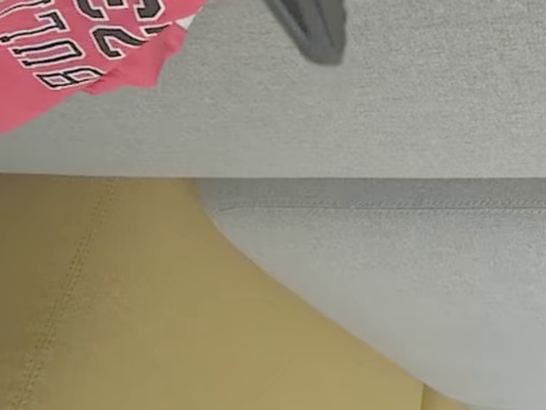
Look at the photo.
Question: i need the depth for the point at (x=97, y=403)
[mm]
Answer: 737 mm

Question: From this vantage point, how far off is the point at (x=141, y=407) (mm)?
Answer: 787 mm

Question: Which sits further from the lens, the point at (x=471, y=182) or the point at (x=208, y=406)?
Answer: the point at (x=208, y=406)

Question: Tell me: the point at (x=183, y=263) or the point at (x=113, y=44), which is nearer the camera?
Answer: the point at (x=113, y=44)

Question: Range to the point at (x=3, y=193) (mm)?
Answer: 780 mm

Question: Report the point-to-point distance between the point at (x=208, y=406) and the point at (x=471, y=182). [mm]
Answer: 450 mm

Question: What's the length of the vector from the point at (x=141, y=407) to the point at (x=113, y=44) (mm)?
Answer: 585 mm

